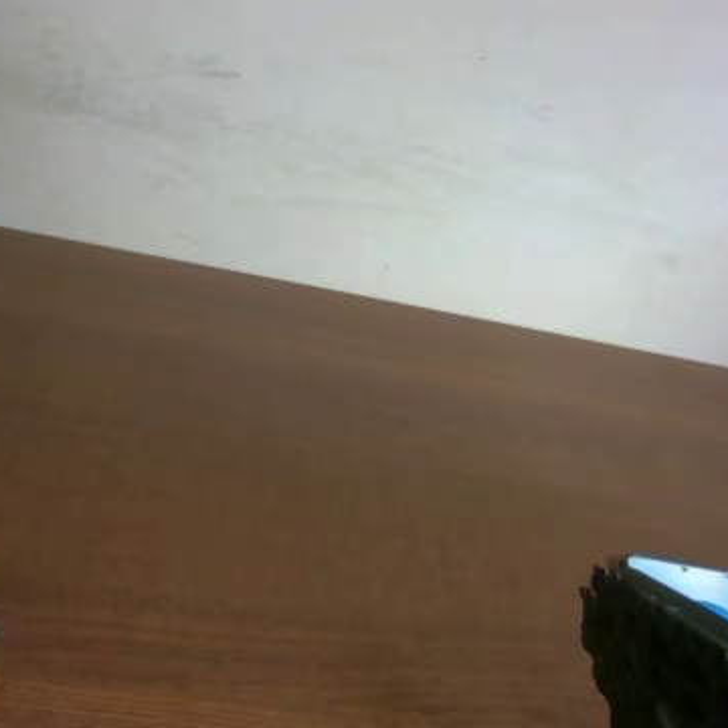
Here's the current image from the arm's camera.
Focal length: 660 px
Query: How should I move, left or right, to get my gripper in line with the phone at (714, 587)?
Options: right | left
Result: right
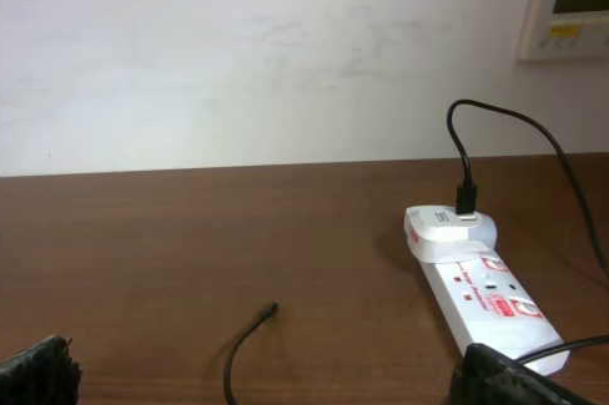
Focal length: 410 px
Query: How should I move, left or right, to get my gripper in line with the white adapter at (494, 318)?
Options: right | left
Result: right
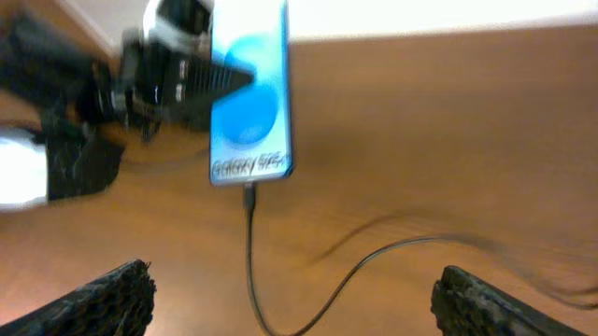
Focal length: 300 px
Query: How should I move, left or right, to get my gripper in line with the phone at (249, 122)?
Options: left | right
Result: left
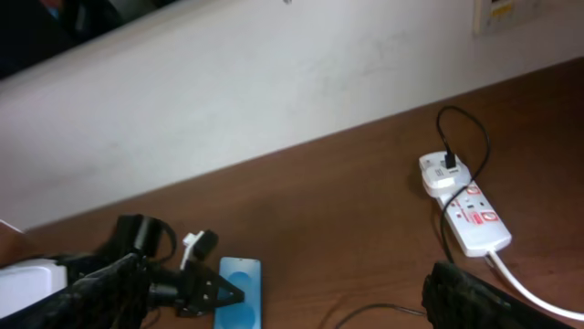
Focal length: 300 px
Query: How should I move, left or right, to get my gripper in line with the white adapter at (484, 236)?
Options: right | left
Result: right
